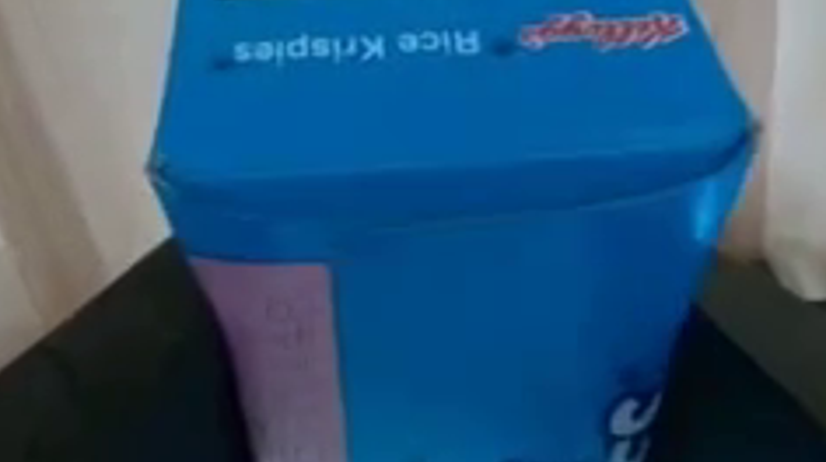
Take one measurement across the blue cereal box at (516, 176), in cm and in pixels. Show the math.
Actual size ≈ 3.8 cm
Edges: (158, 119), (728, 211)
Apparent size = √((728 - 158)² + (211 - 119)²) = 577 px
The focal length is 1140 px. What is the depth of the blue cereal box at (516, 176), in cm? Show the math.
Depth = focal length × actual size / apparent size = 1140 × 3.8 / 577 = 7.5 cm
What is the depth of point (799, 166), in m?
0.220
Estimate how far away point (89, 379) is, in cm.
6.9
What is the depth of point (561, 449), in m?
0.086
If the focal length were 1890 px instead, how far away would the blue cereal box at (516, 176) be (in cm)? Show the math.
Depth = focal length × actual size / apparent size = 1890 × 3.8 / 577 = 12.4 cm
